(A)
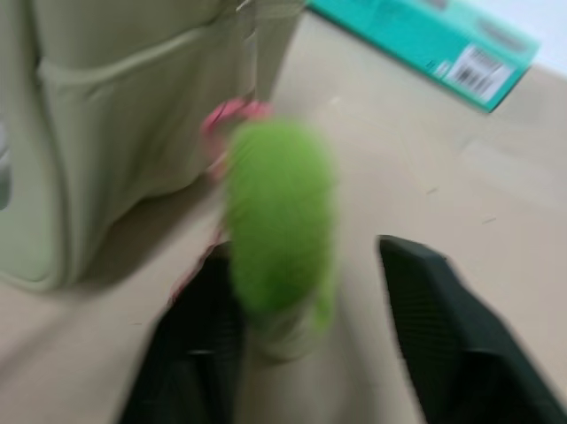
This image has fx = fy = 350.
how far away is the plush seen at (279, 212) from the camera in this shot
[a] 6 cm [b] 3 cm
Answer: [a]
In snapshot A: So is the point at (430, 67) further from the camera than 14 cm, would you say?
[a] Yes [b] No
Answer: [a]
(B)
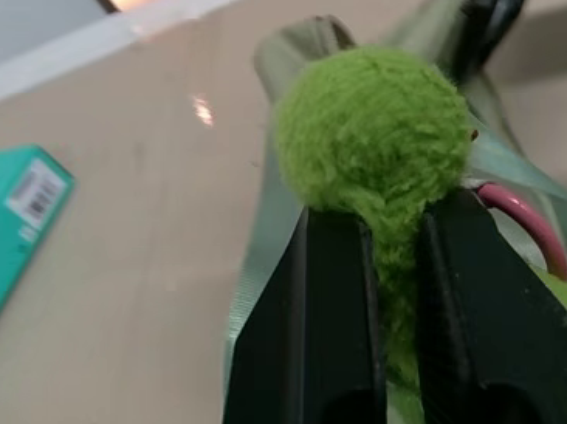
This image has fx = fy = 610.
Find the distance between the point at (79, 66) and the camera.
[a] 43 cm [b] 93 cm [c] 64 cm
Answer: [c]
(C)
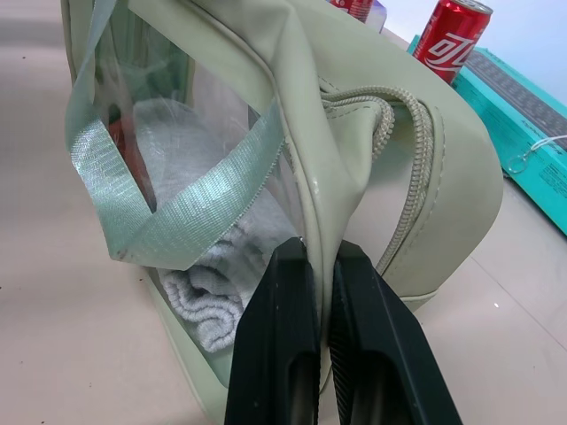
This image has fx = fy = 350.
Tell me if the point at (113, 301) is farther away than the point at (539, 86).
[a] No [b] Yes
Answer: [a]
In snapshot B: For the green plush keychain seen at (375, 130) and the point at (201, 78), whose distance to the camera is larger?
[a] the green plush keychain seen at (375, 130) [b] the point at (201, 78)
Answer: [b]
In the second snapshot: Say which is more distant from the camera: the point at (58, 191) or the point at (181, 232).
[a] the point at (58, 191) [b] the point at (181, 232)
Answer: [a]
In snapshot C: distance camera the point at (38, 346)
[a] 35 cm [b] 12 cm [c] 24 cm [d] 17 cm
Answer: [d]
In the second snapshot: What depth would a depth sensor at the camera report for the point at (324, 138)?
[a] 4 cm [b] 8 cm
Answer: [b]
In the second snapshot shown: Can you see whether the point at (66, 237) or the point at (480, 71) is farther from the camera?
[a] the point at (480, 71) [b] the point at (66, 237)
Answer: [b]
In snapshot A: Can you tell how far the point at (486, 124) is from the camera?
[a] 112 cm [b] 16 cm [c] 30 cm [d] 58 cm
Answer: [c]
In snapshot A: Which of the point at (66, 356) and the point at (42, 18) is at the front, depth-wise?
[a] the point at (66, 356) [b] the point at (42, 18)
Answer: [b]
